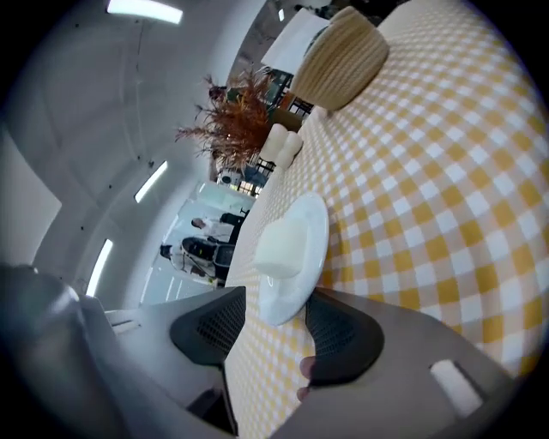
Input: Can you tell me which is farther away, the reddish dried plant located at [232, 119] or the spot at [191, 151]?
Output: the spot at [191, 151]
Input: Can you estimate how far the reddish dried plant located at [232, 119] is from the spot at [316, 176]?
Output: It comes to 0.199 meters.
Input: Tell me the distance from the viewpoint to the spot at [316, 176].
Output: The spot at [316, 176] sits about 0.186 meters away.
